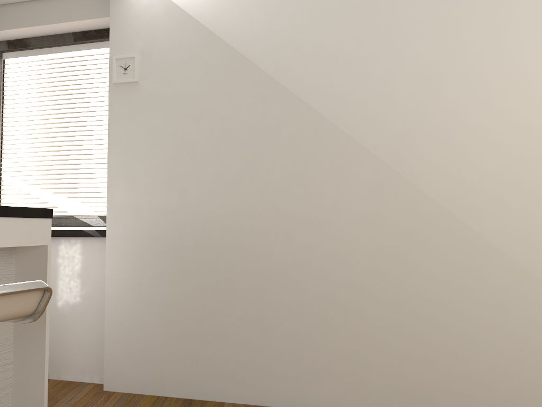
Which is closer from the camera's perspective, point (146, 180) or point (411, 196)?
point (411, 196)

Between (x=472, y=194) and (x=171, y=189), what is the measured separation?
1.75 metres

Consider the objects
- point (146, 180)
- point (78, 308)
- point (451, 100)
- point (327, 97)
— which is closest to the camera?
point (451, 100)

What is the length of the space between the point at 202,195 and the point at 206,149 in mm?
281

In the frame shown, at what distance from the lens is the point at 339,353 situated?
2623 millimetres

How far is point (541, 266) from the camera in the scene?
2394mm

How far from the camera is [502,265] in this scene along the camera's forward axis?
244 centimetres

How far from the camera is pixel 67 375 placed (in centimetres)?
317

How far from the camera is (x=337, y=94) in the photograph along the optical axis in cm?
270

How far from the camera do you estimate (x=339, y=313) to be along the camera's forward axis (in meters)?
2.64

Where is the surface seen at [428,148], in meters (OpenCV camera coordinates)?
(0.86, -0.30, 2.56)

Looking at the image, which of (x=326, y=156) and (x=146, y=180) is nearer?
(x=326, y=156)

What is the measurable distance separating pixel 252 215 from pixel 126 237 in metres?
0.85

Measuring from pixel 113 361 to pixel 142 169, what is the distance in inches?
48.3

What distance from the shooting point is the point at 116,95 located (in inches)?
120

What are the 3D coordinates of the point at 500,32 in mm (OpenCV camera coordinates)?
(1221, -911, 2498)

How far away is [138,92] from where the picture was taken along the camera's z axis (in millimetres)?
3020

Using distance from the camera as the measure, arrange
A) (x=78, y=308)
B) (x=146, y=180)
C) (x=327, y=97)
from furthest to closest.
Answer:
(x=78, y=308)
(x=146, y=180)
(x=327, y=97)

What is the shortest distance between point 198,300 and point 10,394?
3.60 feet

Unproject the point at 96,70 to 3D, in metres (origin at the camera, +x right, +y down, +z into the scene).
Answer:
(-4.54, -3.45, 12.21)

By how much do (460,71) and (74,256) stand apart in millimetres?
2684

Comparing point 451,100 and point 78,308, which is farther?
point 78,308

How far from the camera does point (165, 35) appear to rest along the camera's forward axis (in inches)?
118
